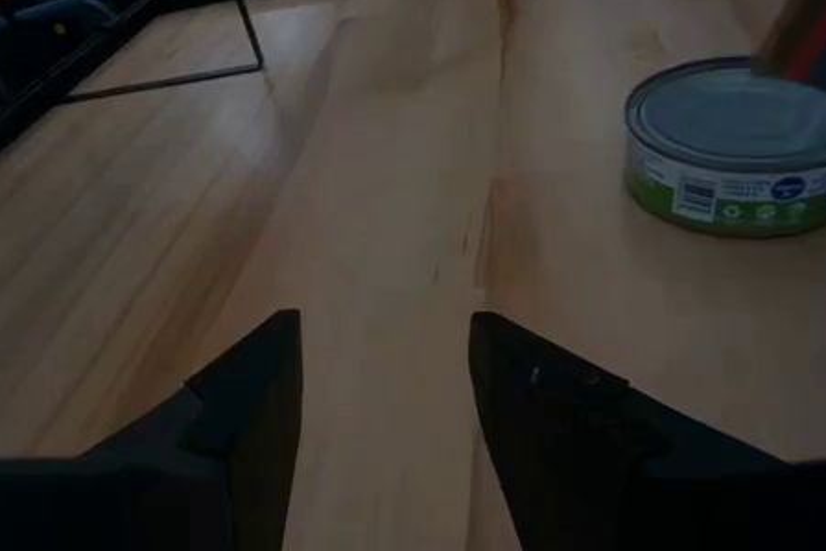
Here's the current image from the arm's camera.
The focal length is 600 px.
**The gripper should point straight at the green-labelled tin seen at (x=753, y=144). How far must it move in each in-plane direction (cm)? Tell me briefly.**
Approximately 13.6 cm right and 1.5 cm up.

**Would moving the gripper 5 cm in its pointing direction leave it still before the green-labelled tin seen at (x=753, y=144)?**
Yes

